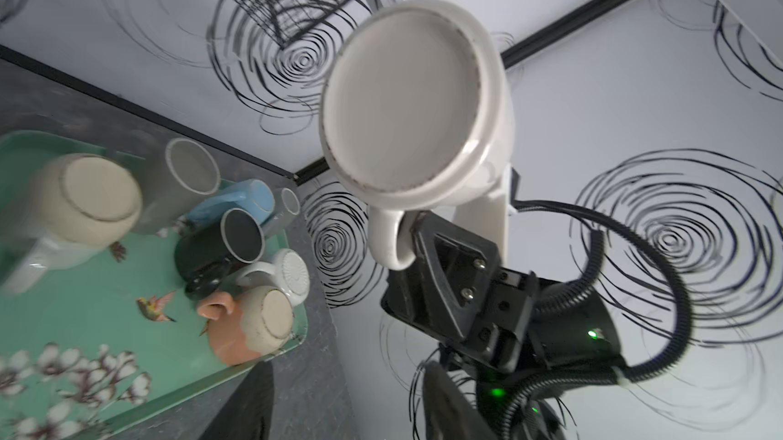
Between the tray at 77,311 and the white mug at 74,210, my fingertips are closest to the white mug.
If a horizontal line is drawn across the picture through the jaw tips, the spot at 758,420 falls below it.
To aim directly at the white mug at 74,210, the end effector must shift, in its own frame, down.
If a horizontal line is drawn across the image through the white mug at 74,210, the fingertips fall below it.
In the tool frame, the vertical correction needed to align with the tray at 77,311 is 15.5 cm down.
